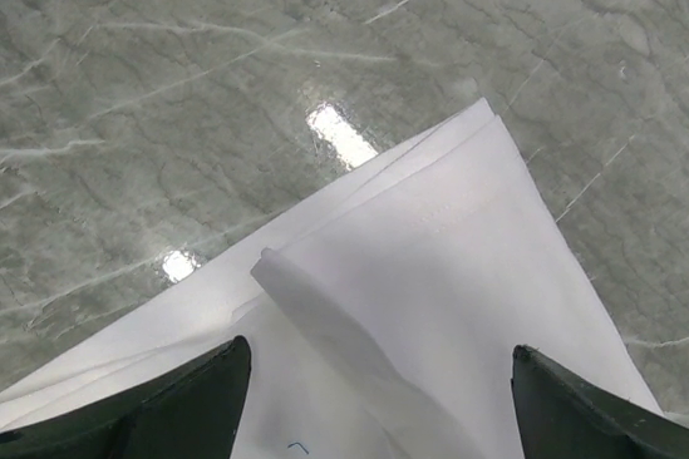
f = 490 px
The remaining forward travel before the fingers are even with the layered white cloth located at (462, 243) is 4.7 cm.
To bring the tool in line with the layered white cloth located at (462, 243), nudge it right.
